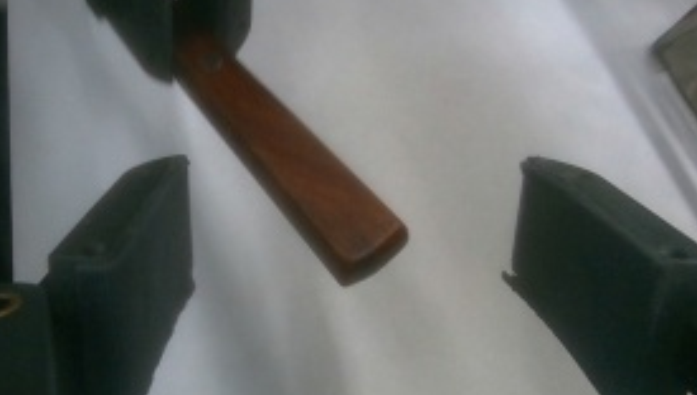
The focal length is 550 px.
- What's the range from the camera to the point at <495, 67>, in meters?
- About 0.212 m from the camera.
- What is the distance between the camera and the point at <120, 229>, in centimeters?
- Maybe 7.1 cm.
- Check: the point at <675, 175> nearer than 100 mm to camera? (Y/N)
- N
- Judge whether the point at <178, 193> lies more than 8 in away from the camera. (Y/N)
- N
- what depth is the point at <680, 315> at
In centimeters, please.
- It's 7.0 cm away.
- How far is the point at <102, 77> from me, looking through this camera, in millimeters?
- 169 mm from the camera.
